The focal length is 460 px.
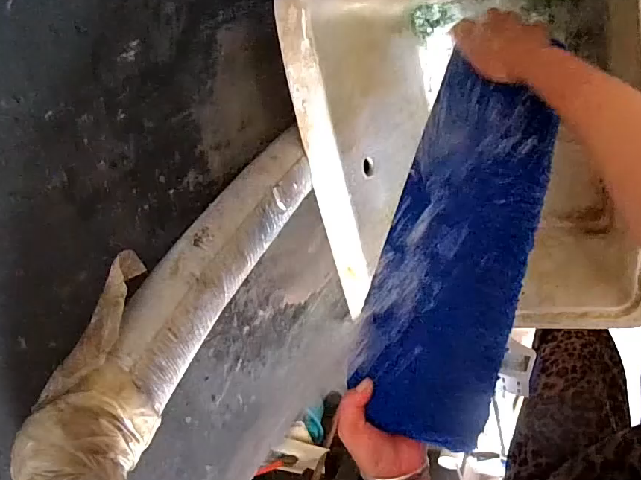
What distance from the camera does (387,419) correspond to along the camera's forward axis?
0.369m

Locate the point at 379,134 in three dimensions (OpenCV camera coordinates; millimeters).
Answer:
(72, -136, 580)

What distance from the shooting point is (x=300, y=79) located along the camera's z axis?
0.478 metres

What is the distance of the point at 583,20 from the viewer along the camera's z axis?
52.5 centimetres

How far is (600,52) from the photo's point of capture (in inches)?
20.94

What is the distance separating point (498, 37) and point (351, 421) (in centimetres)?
39.2

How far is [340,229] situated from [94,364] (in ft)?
1.097

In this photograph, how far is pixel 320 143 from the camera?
0.506 metres

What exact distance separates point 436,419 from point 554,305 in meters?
0.272

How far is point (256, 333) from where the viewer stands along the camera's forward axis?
1.745 feet

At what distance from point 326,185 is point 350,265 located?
11.0 centimetres

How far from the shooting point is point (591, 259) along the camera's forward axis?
0.568 metres

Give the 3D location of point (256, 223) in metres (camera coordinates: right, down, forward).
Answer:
(-0.063, -0.017, 0.446)

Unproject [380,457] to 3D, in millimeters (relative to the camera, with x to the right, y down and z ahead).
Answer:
(44, 187, 364)

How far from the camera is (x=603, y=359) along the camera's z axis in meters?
0.644

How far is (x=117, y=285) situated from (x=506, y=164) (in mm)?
343

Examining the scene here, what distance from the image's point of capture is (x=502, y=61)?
0.397 metres
